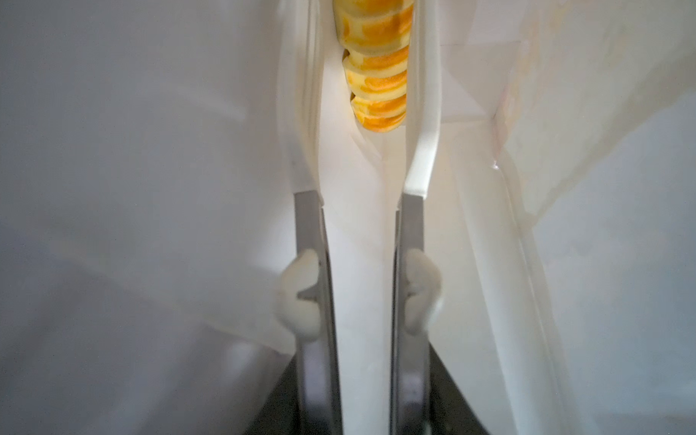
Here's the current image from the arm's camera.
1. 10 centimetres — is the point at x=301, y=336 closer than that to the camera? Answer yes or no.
Yes
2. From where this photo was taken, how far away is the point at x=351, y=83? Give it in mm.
That's 182 millimetres.
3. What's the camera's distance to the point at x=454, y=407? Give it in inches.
2.7 inches.
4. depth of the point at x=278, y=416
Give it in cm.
6.6 centimetres.
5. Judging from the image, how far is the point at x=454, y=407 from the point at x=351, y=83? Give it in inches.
Close to 7.1 inches.
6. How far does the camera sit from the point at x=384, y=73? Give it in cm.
It's about 16.6 centimetres away.
